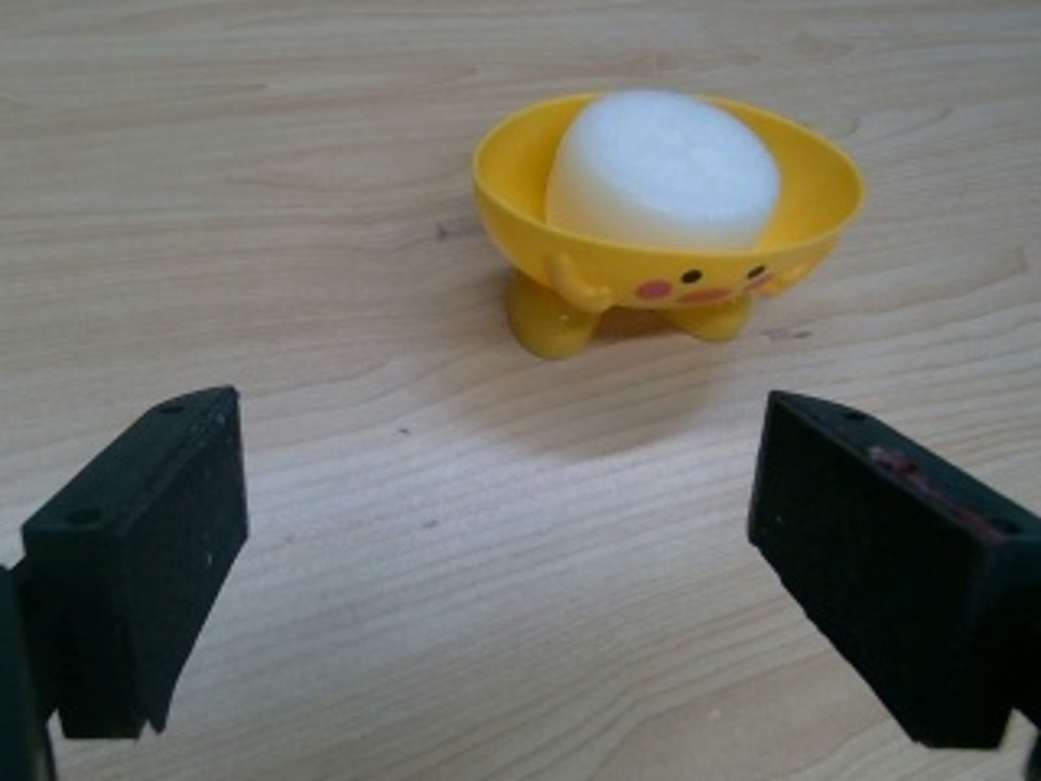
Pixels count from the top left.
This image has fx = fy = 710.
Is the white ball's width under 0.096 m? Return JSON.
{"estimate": true}

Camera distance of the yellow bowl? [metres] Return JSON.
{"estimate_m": 0.197}

